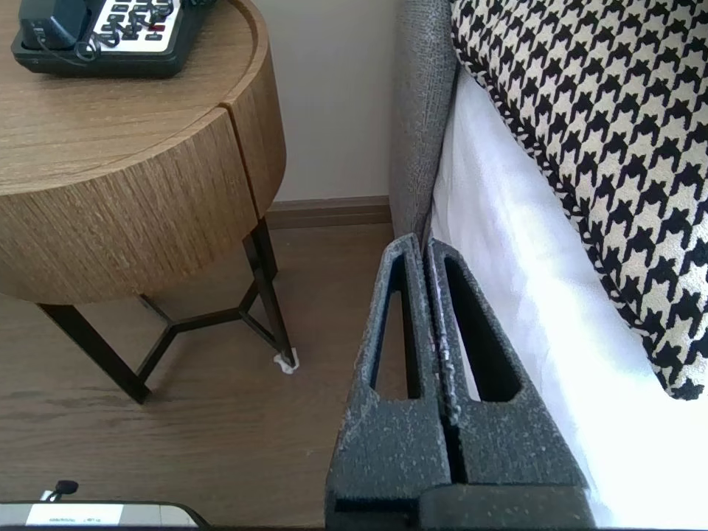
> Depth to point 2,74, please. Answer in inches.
Roughly 17.6 in
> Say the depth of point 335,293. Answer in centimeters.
Roughly 97.7 cm
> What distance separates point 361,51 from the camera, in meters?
Roughly 0.737 m
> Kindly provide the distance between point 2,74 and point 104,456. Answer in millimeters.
Roughly 619 mm
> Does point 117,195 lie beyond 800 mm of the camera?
No
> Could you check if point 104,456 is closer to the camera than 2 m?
Yes
